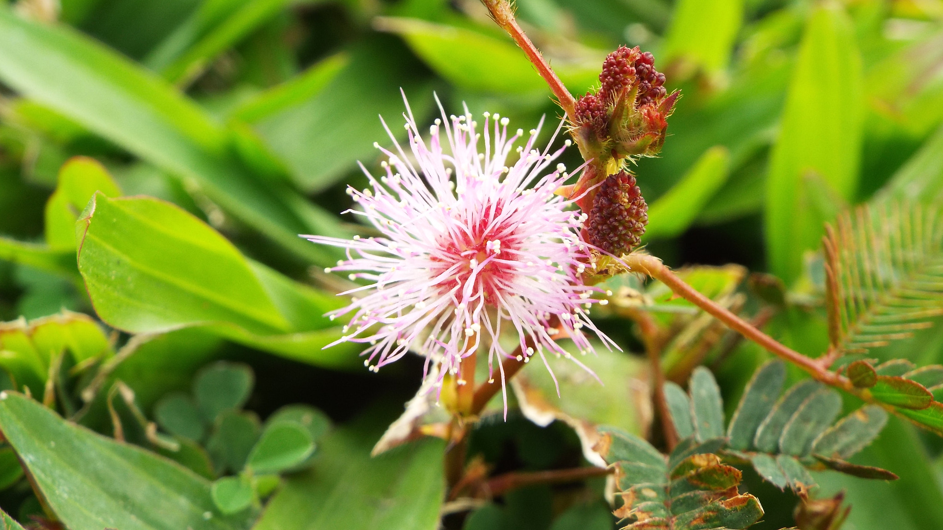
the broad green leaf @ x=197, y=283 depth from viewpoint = 7 centimeters.
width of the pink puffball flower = 2 centimeters.
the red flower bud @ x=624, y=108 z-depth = 5 centimeters.
